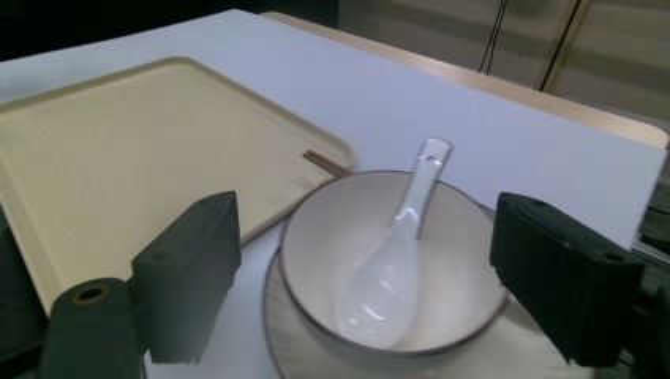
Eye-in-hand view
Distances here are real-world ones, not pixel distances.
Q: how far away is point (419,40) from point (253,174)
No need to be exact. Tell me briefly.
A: Somewhere around 1544 millimeters.
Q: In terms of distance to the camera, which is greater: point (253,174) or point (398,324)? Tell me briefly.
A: Point (253,174), by depth.
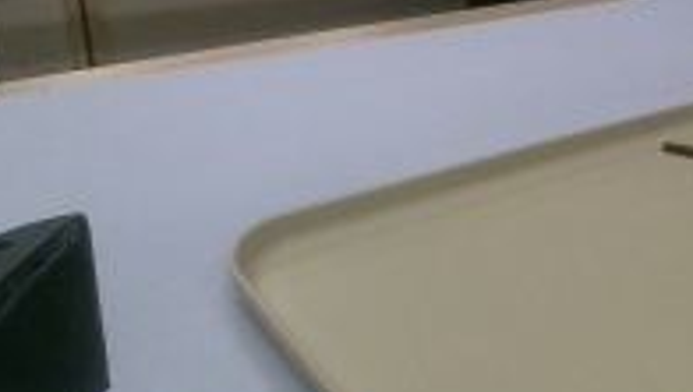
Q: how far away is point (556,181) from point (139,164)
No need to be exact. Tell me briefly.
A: Somewhere around 202 millimeters.
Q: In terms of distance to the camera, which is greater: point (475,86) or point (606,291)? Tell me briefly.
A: Point (475,86), by depth.
